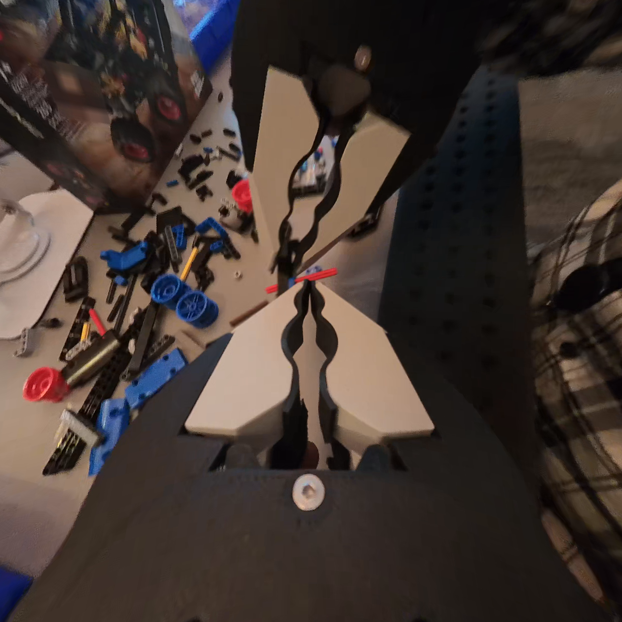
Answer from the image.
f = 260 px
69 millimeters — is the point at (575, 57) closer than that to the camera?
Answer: no
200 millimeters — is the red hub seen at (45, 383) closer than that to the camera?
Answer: no
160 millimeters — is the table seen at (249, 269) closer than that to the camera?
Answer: no
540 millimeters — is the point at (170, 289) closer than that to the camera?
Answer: yes
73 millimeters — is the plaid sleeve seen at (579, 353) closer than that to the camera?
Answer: no
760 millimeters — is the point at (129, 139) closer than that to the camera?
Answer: yes
